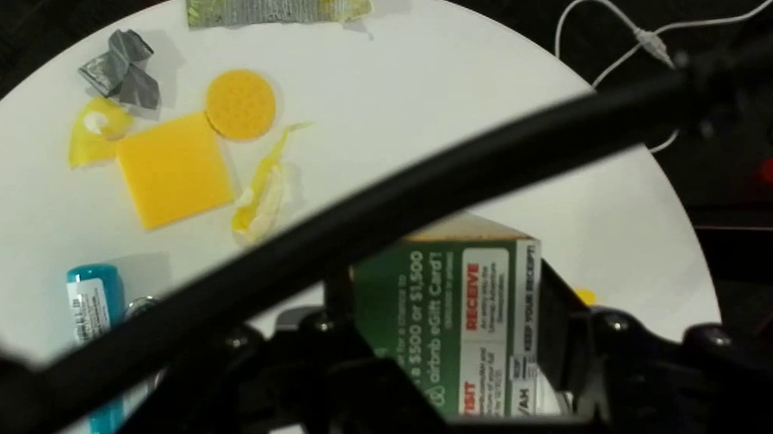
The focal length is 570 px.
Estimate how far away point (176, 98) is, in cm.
38.3
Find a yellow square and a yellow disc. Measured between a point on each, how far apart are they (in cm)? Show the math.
Yellow square: pixel (175, 170), depth ≈ 37.9 cm
Yellow disc: pixel (241, 105), depth ≈ 38.3 cm
Offset across the image ≈ 6.3 cm
Depth offset = 38.3 - 37.9 = 0.4 cm
Straight-line distance = sqrt(offset across the image^2 + depth offset^2) = sqrt(6.3^2 + 0.4^2) = 6.3 cm
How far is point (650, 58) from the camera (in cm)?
121.2
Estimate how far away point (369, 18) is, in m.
0.394
